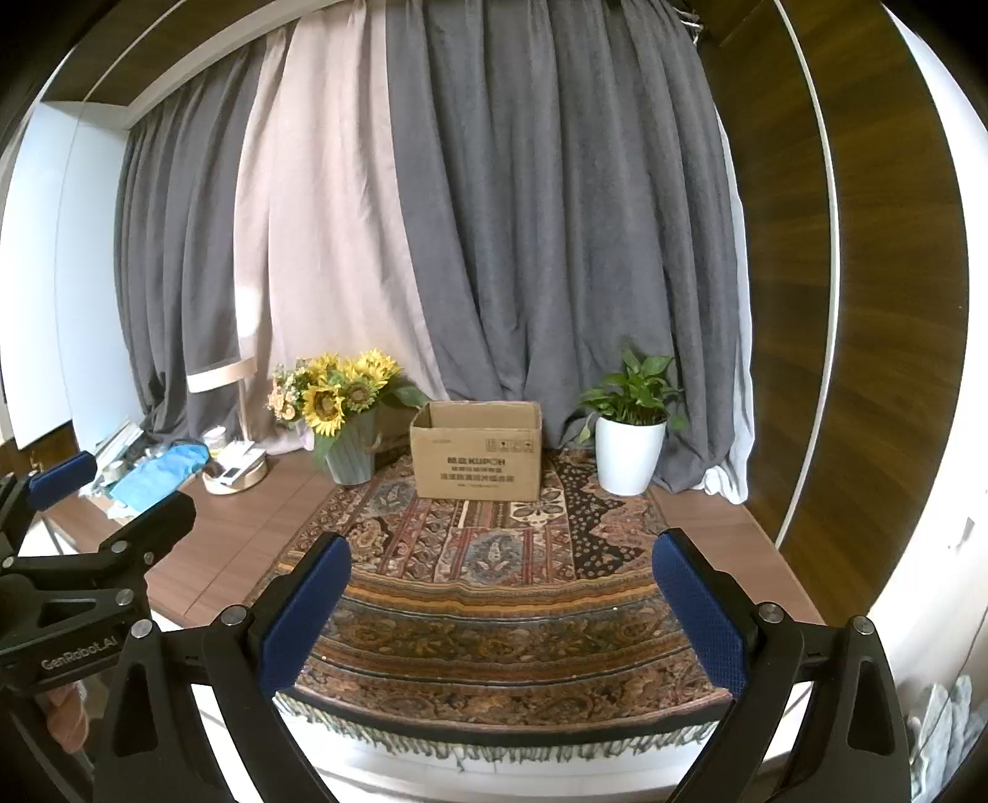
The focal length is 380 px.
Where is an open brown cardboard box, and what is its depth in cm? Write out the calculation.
Position in the image: (477, 451)
Opposite edges: (411, 451), (541, 451)
Span in the image = 541 - 411 = 130 px
True span ≈ 23.5 cm
Distance from the camera = focal length * true span / span in the image = 380 * 23.5 / 130 = 68.7 cm
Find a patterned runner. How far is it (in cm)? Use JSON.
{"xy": [494, 593], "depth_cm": 48.6}
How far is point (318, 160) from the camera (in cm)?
64.1
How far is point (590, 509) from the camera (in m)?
0.676
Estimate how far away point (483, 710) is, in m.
0.318
